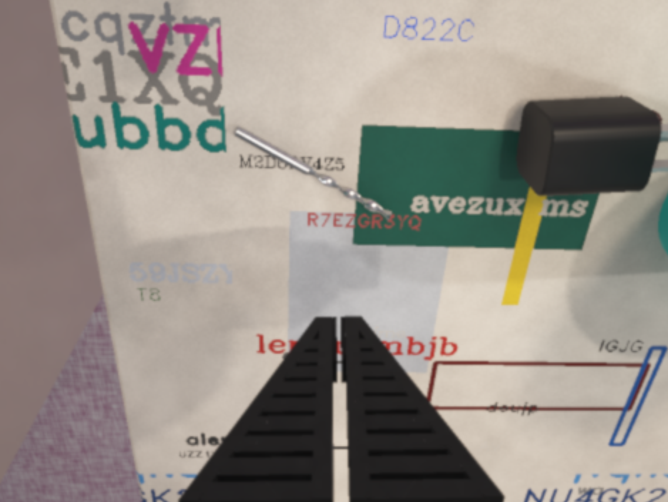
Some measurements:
For this image, is the camera closer to the plug at pixel (593,146) or not, when compared with the surface at (136,291)? Yes or no?
Answer:
yes
For this image, is the camera closer to the surface at (141,33) or not, when compared with the surface at (29,177)? Yes or no?
Answer:
yes
For this image, is the camera closer to the surface at (332,130) or not, when compared with the surface at (506,265)? Yes or no?
Answer:
yes
Estimate the real-world distance between the surface at (136,291) and the plug at pixel (593,146). (Unit: cm) Just the number.
Answer:
17.6
Are the camera and the surface at (432,171) separated by more than 10 centimeters? Yes or no?
Answer:
yes
camera to the surface at (561,89) distance pls
(Unit: cm) Just the number.
Answer:
18.6
Could you work out the distance between the surface at (506,265) and the surface at (332,130)? (Unit: cm) Just the number.
Answer:
9.1
